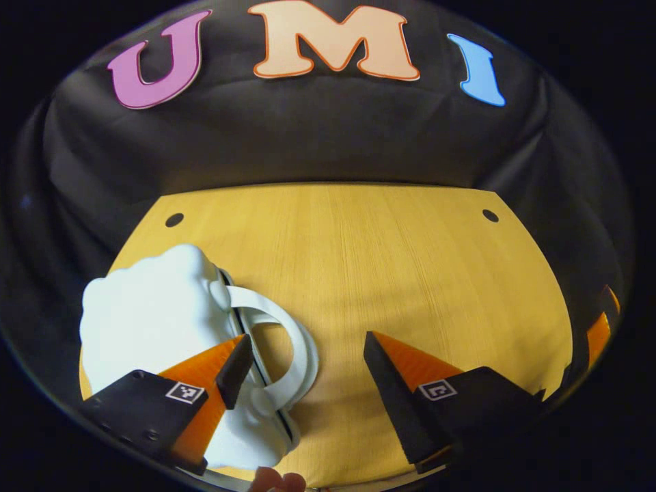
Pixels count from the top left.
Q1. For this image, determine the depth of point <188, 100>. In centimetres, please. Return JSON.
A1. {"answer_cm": 28.5}

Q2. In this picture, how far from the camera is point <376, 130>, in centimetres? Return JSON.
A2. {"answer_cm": 40.7}

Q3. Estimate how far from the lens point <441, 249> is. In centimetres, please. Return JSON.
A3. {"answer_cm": 40.1}

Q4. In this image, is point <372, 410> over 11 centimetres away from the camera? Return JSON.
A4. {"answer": true}

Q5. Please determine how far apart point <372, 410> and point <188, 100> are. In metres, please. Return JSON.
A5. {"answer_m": 0.686}

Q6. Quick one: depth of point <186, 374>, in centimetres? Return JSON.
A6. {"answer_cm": 7.8}

